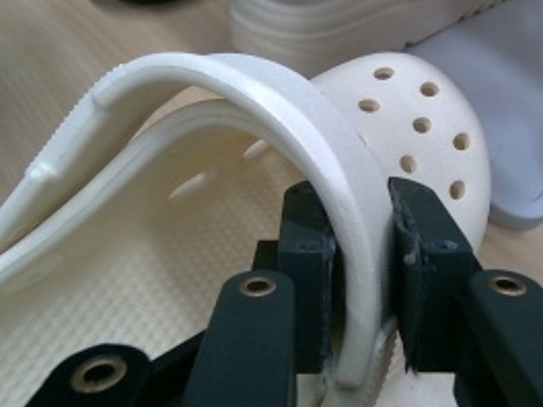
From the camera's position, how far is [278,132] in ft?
0.280

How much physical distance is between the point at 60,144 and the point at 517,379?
0.348 ft

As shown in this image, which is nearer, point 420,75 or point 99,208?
point 99,208

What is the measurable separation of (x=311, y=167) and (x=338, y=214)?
10 mm

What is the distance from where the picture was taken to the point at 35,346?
0.160m

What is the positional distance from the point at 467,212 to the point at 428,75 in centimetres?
5.6

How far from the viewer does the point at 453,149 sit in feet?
0.525

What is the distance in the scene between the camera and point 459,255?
72 millimetres

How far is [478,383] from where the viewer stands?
68mm

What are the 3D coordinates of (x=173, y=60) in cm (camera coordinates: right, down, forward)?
(-2.0, -2.9, 9.3)

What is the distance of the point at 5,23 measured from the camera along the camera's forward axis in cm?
32.9

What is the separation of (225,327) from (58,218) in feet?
0.290

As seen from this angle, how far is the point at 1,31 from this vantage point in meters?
0.324

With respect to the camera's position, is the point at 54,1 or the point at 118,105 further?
the point at 54,1

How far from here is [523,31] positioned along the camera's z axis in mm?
298

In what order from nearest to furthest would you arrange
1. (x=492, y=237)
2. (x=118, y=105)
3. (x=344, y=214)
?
(x=344, y=214)
(x=118, y=105)
(x=492, y=237)

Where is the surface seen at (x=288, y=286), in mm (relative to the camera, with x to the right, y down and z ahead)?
(3, 13, 72)

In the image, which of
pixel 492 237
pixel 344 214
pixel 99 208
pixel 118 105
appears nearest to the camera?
pixel 344 214

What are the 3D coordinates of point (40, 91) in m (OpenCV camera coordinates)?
(-0.142, -0.070, 0.292)

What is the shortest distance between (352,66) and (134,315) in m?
0.126

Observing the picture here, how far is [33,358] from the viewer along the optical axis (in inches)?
6.22

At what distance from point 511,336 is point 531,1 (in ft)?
1.164

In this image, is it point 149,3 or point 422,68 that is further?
point 149,3
